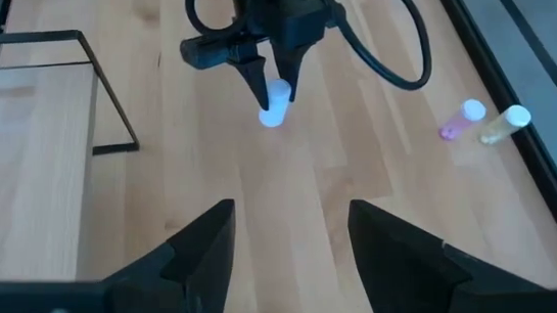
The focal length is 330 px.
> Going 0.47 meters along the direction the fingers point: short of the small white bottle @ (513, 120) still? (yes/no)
no
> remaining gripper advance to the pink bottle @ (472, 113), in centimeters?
30 centimeters
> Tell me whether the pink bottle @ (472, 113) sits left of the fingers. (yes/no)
no
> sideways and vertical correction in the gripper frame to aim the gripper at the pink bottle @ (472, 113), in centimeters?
right 25 centimeters; down 3 centimeters
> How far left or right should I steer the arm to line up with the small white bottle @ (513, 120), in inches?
right 12 inches
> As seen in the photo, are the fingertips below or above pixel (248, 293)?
above
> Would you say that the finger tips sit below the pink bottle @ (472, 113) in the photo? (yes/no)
yes
